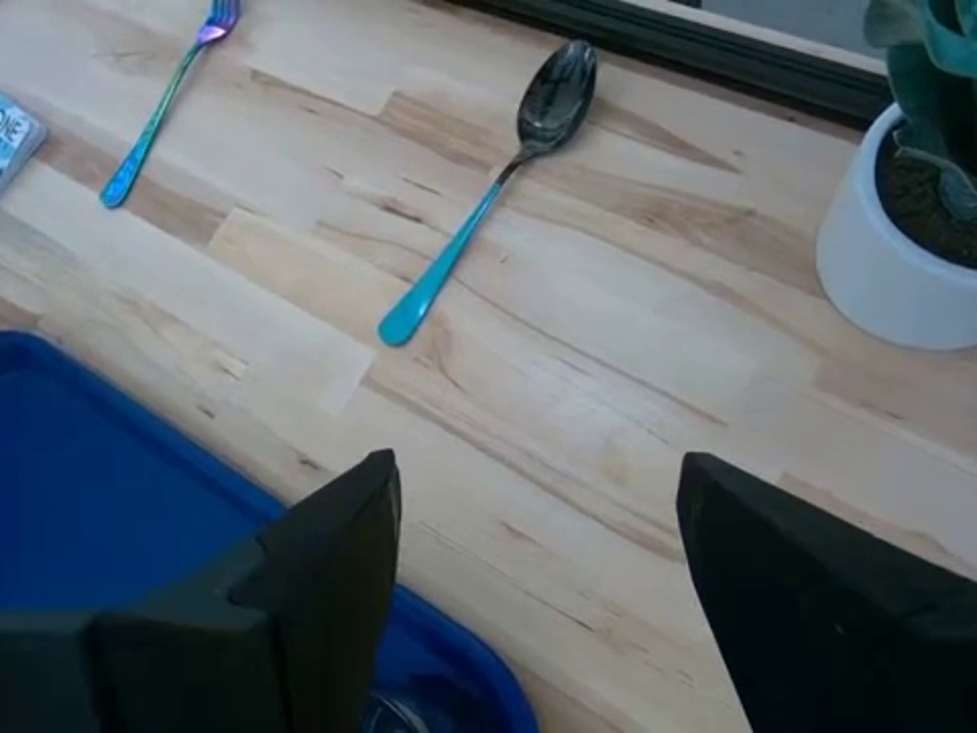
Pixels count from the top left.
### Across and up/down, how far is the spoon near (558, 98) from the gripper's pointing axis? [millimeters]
Move 31 millimeters to the right and 70 millimeters up.

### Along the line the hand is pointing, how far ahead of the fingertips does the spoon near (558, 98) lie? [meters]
Roughly 0.317 meters.

